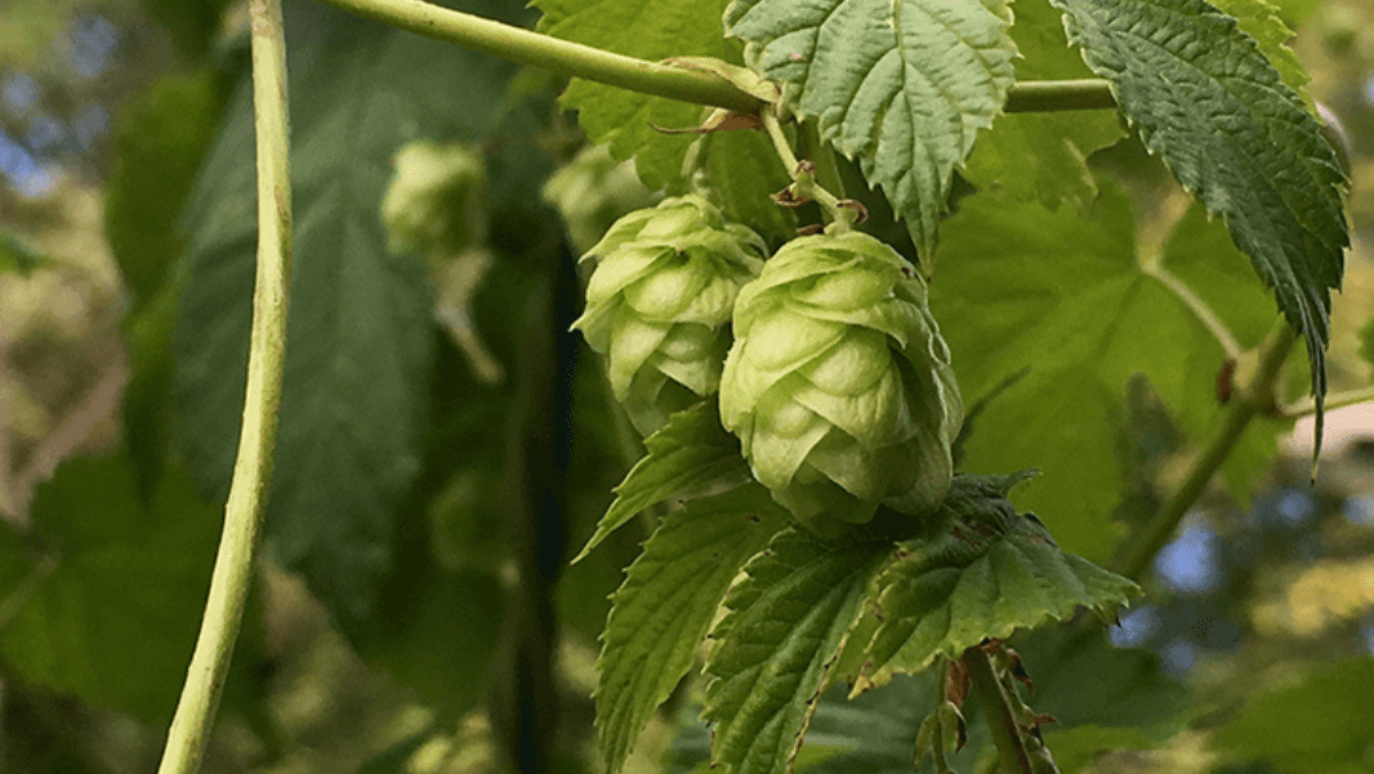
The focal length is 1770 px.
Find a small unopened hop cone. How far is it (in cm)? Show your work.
Location: (842, 383)
Edge pixels: (812, 236), (869, 519)
Size in pixels = sqrt((869 - 812)^2 + (519 - 236)^2) = 289 px
True size ≈ 3.4 cm
Depth = focal length * true size / size in pixels = 1770 * 3.4 / 289 = 20.8 cm
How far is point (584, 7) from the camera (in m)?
0.250
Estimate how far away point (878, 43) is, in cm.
21.8
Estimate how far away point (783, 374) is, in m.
0.204
